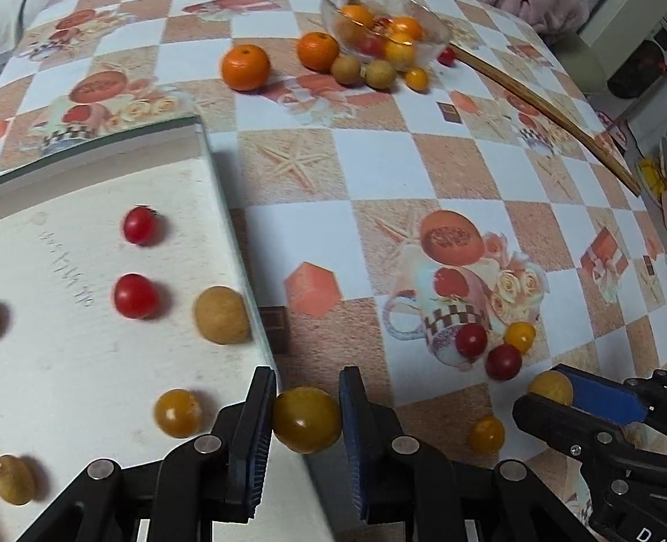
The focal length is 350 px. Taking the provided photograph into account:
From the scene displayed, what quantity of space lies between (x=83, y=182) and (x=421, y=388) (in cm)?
24.1

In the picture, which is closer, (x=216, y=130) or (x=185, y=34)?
(x=216, y=130)

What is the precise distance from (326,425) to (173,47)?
0.32m

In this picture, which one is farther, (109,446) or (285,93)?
(285,93)

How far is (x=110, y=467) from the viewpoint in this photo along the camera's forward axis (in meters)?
0.06

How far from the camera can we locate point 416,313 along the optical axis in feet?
0.67

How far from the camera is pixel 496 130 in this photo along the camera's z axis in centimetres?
29.8

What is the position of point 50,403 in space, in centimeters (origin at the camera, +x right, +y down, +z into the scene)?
(-14.5, 6.8, 13.0)

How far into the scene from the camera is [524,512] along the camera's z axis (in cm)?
5.2

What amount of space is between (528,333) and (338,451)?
13.6cm

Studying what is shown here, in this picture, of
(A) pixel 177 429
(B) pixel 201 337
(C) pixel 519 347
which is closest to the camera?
(A) pixel 177 429

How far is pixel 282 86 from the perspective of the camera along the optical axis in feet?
0.83

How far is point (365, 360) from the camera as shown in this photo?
18.7 centimetres

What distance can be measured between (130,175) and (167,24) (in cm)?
20.1

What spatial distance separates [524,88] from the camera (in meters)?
0.34

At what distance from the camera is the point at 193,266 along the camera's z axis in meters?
0.18

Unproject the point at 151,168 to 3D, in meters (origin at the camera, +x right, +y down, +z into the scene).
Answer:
(-0.115, -0.067, 0.197)

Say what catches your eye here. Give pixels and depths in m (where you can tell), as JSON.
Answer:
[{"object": "tray", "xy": [213, 193]}, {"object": "checkered table", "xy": [362, 164], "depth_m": 0.237}]
